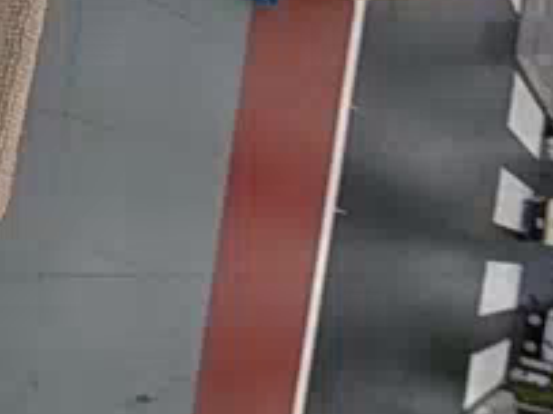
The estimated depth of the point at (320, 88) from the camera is 272cm.
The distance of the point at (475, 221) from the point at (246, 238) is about 363cm.
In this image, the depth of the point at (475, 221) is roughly 547cm.
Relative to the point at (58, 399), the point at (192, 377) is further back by 53cm.
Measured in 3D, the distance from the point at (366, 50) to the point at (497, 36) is 267cm.
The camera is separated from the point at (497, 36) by 533cm.
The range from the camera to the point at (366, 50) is 313cm.
